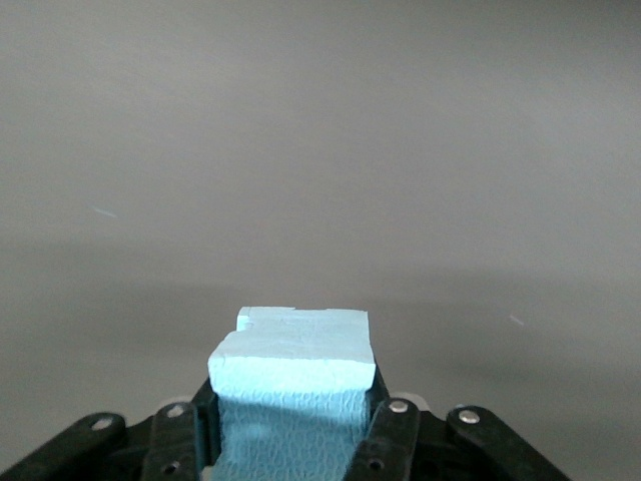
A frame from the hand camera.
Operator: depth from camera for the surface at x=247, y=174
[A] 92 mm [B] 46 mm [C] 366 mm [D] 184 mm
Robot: C
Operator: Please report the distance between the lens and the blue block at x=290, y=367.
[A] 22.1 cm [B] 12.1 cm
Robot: B
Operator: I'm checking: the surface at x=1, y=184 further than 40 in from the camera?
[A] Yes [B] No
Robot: B
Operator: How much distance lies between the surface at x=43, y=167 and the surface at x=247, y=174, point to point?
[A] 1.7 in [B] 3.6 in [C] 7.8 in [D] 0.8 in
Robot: C
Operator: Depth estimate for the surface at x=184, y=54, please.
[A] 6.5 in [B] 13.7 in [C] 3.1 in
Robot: B
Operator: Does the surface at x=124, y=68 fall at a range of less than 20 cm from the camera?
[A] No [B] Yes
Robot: A
